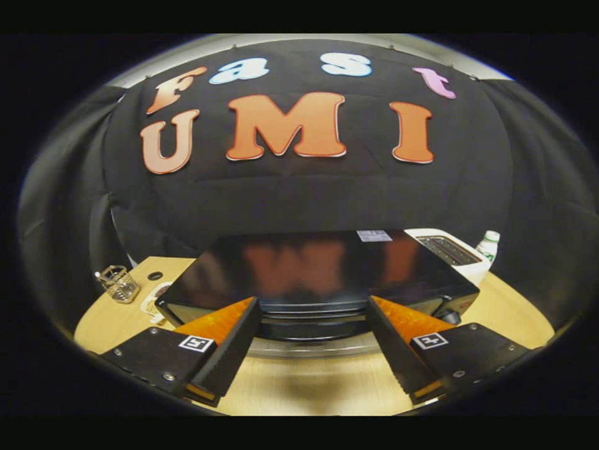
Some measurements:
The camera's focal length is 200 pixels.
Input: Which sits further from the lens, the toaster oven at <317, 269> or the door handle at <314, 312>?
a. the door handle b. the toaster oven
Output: b. the toaster oven
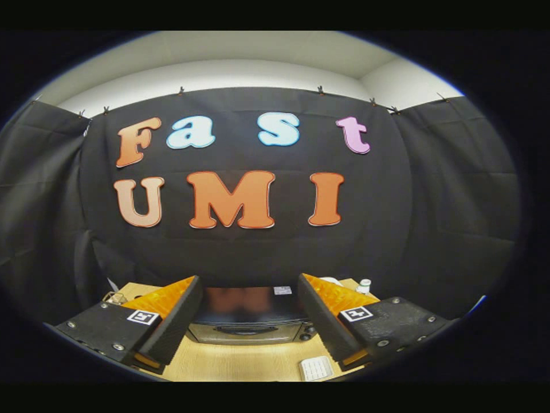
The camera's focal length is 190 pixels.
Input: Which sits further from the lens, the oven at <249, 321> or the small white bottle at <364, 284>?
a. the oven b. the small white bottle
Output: b. the small white bottle
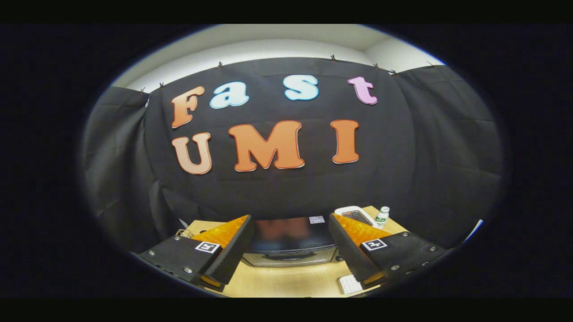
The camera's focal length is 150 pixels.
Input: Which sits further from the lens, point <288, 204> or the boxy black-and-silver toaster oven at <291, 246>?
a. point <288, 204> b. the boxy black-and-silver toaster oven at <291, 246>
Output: a. point <288, 204>
